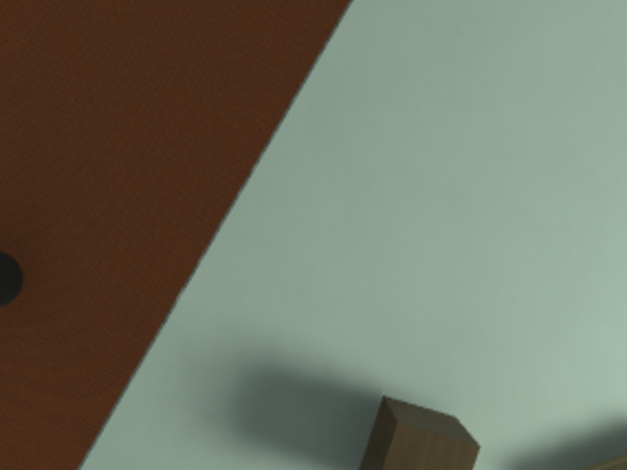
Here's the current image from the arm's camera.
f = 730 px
range to the block at <416, 468> (centimetres): 43
Distance (point <42, 102>, the block at <416, 468>) (centimetres): 95
estimated depth of point <31, 457> (centimetres): 120
